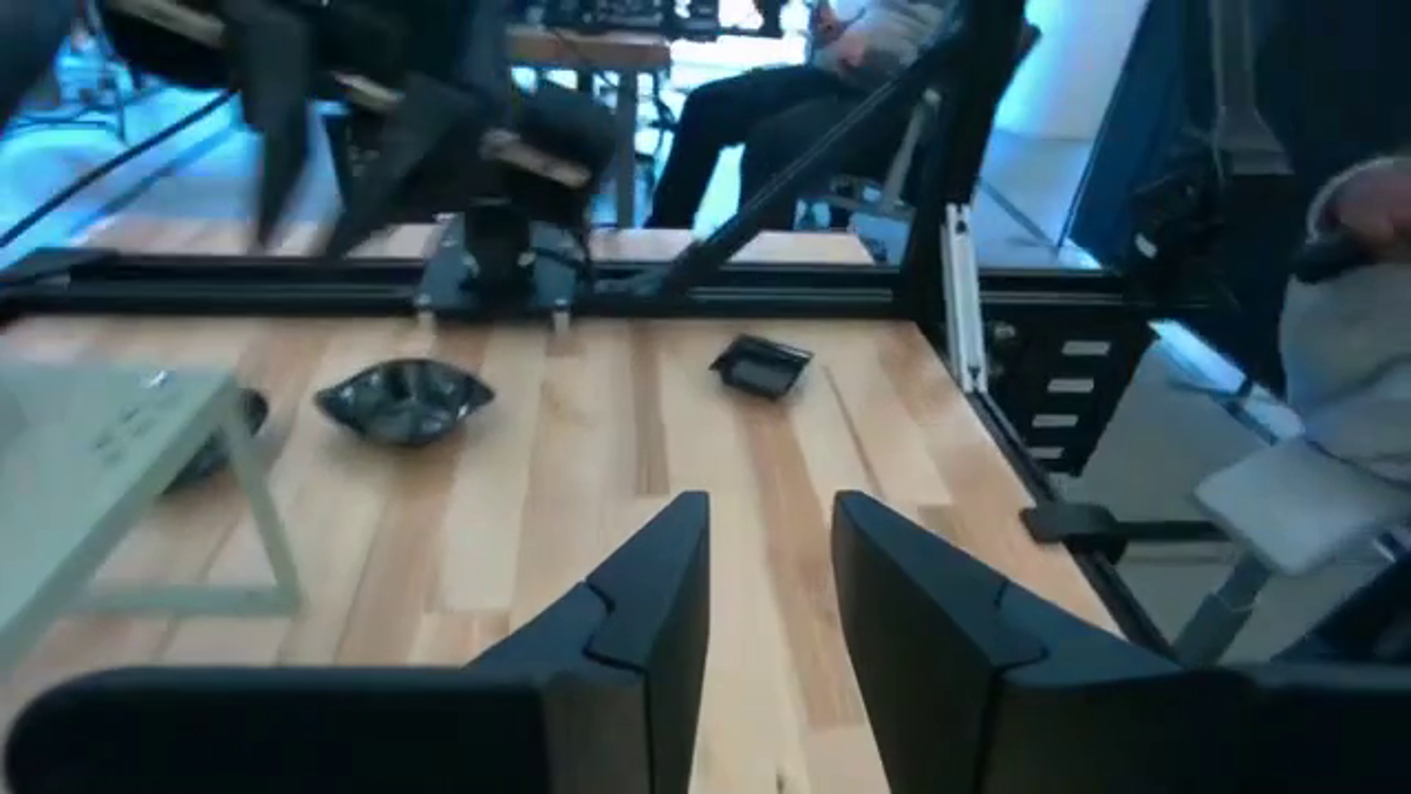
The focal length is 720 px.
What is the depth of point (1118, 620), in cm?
38.1
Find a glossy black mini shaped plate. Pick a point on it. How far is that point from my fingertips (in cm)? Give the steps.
Where the fingertips would meet: at (776, 529), depth ≈ 11.0 cm
Glossy black mini shaped plate: at (404, 404), depth ≈ 46.0 cm
Ahead = object depth - fingertip depth = 46.0 - 11.0 = 35.0 cm
Right of the fingertips ≈ -20.8 cm
Down from the fingertips ≈ -1.9 cm
Total distance = sqrt(ahead^2 + right^2 + down^2) = sqrt(35.0^2 + (-20.8)^2 + (-1.9)^2) = 40.8 cm
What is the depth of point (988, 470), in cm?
47.6
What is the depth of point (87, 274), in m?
0.577
